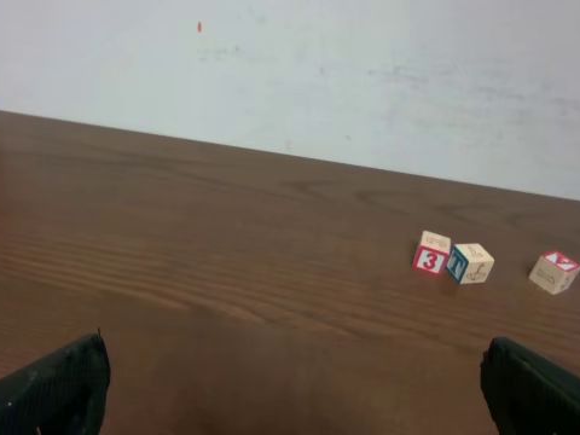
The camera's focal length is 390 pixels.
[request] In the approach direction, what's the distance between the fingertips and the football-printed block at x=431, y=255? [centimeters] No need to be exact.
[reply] 26
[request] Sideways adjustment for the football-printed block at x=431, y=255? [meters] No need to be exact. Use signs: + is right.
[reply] 0.13
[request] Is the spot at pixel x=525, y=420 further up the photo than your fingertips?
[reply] no
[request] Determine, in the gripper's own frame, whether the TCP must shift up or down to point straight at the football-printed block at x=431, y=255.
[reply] down
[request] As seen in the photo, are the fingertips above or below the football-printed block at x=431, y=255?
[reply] below
